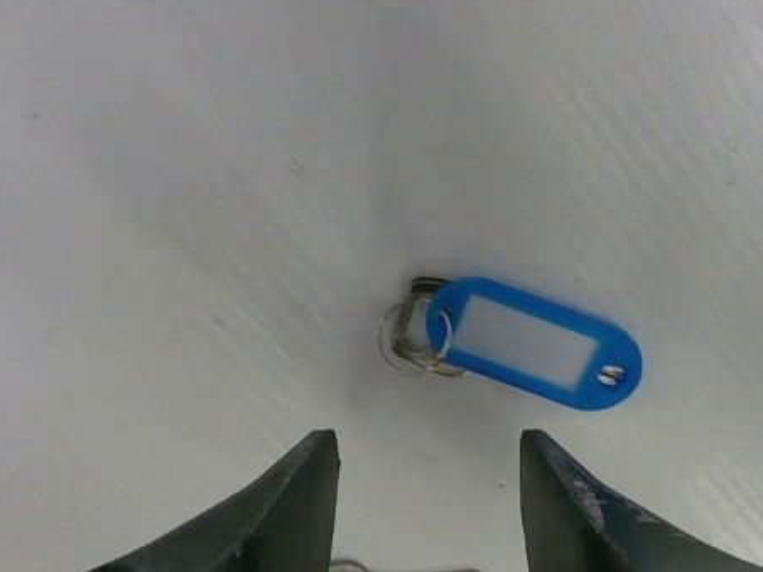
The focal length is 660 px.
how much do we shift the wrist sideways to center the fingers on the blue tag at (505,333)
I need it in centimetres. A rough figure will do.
Something like 2 cm right.
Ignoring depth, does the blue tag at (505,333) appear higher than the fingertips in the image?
Yes.
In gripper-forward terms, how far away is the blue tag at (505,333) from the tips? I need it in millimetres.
16 mm along the approach axis.
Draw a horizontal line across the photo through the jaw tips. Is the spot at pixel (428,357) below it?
No.
